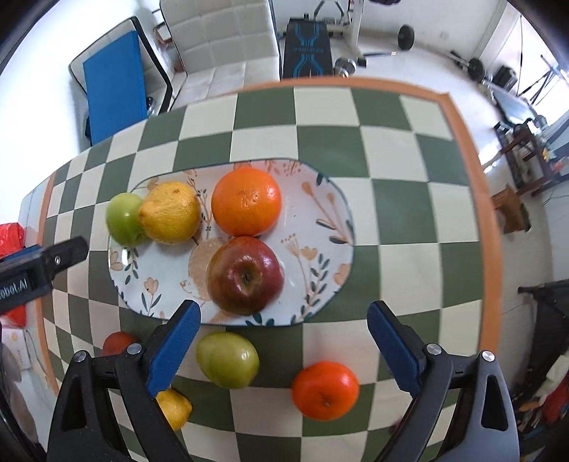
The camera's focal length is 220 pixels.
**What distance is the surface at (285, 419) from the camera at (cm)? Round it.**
18 centimeters

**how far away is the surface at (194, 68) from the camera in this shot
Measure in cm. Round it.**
68 centimeters

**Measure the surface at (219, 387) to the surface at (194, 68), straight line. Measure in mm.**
1044 millimeters

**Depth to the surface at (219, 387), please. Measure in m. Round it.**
0.19 meters

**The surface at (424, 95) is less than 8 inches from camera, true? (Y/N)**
N

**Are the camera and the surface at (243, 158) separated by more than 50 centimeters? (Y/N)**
N

